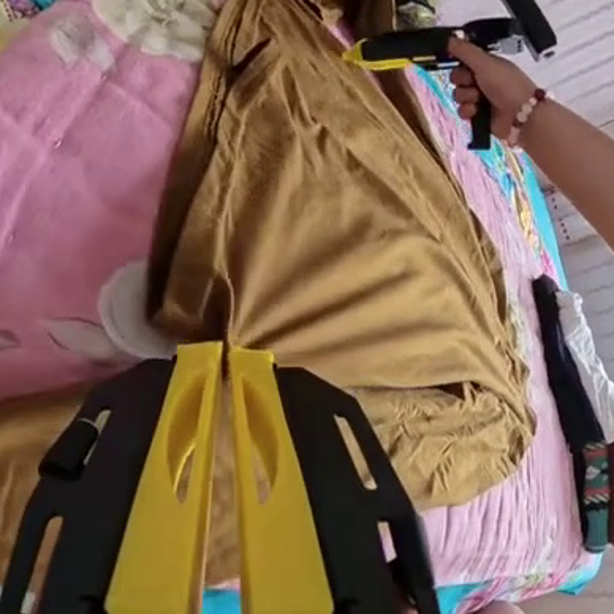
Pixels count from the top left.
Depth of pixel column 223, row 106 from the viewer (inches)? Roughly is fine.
10

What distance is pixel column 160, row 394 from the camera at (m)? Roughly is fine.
0.10

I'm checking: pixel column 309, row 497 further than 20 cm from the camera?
no

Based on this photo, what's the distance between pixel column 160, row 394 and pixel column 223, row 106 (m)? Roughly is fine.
0.21

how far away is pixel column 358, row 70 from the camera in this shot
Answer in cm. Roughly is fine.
47

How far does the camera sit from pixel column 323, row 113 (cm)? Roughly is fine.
38

